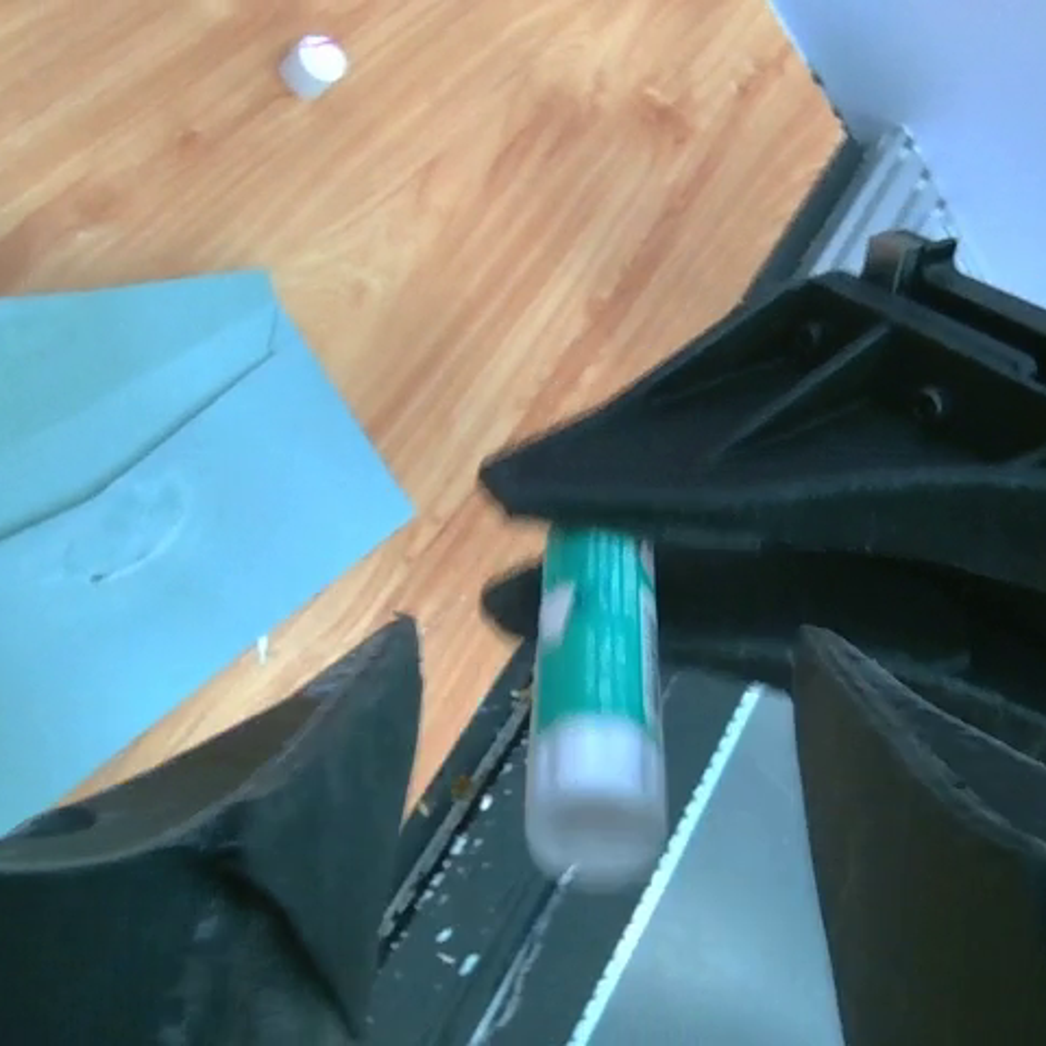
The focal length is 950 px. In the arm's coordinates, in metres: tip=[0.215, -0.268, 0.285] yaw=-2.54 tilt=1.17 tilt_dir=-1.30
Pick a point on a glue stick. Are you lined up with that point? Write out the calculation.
Glue stick: pixel (596, 818)
Going straight down, the gripper lands at: (607, 642)
Gap right in the image ≈ -0.015 m
Gap up in the image ≈ -0.024 m
Image right, in the arm's axes = (cos(yaw), sin(yaw)) = (cos(-2.54), sin(-2.54)) = (-0.824, -0.566)
Image up, in the arm's axes = (-sin(yaw), cos(yaw)) = (0.566, -0.824)
Move = gap right × image right + gap up × image up = -0.015 × (-0.824, -0.566) + (-0.024) × (0.566, -0.824) = (-0.001, 0.028) m
Target = tip + move = (0.215, -0.268) + (-0.001, 0.028) = (0.214, -0.240) m
Distance to move = √((-0.001)² + 0.028²) = 0.028 m
Lined up (within 0.02 m)? 0.028 ≥ 0.02, so no
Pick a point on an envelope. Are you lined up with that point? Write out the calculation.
Envelope: pixel (94, 491)
Going straight down, the gripper lands at: (607, 642)
Gap right in the image ≈ -0.034 m
Gap up in the image ≈ 0.064 m
Image right, in the arm's axes = (cos(yaw), sin(yaw)) = (cos(-2.54), sin(-2.54)) = (-0.824, -0.566)
Image up, in the arm's axes = (-sin(yaw), cos(yaw)) = (0.566, -0.824)
Move = gap right × image right + gap up × image up = -0.034 × (-0.824, -0.566) + 0.064 × (0.566, -0.824) = (0.064, -0.033) m
Target = tip + move = (0.215, -0.268) + (0.064, -0.033) = (0.279, -0.301) m
Distance to move = √(0.064² + (-0.033)²) = 0.072 m
Lined up (within 0.02 m)? 0.072 ≥ 0.02, so no
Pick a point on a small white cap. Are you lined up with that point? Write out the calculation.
Small white cap: pixel (312, 66)
Going straight down, the gripper lands at: (607, 642)
Gap right in the image ≈ 0.029 m, after correcting for the viewing angle (in raw pixels, the point is left of the landing spot)
Gap up in the image ≈ 0.256 m
Image right, in the arm's axes = (cos(yaw), sin(yaw)) = (cos(-2.54), sin(-2.54)) = (-0.824, -0.566)
Image up, in the arm's axes = (-sin(yaw), cos(yaw)) = (0.566, -0.824)
Move = gap right × image right + gap up × image up = 0.029 × (-0.824, -0.566) + 0.256 × (0.566, -0.824) = (0.121, -0.227) m
Target = tip + move = (0.215, -0.268) + (0.121, -0.227) = (0.336, -0.495) m
Distance to move = √(0.121² + (-0.227)²) = 0.257 m
Lined up (within 0.02 m)? 0.257 ≥ 0.02, so no
